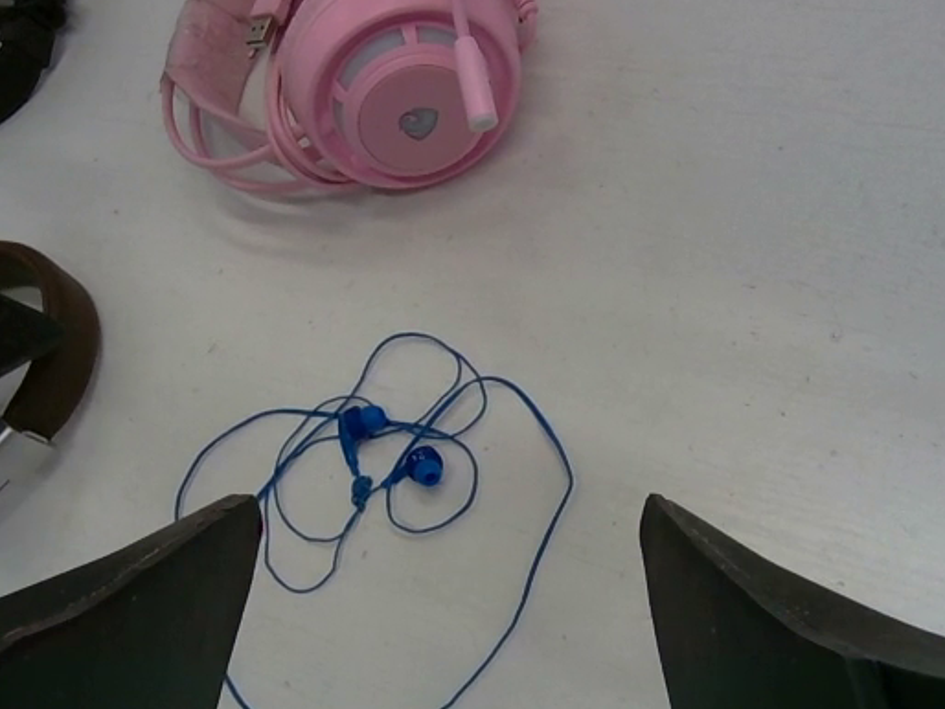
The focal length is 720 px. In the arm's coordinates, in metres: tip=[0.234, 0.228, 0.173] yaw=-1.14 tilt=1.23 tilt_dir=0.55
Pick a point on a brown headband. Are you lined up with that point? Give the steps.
Brown headband: pixel (50, 393)
Spot straight below the gripper: (581, 597)
Offset right in the picture: about -0.269 m
Offset up in the picture: about 0.107 m
Picture right, in the arm's axes = (cos(yaw), sin(yaw)) = (cos(-1.14), sin(-1.14)) = (0.418, -0.909)
Picture up, in the arm's axes = (-sin(yaw), cos(yaw)) = (0.909, 0.418)
Move = offset right * picture right + offset up * picture up = -0.269 * (0.418, -0.909) + 0.107 * (0.909, 0.418) = (-0.015, 0.289) m
Target = tip + move = (0.234, 0.228) + (-0.015, 0.289) = (0.219, 0.517) m
Length of the move = sqrt((-0.015)^2 + 0.289^2) = 0.289 m
Lined up (within 0.02 m)? 0.289 >= 0.02, so no
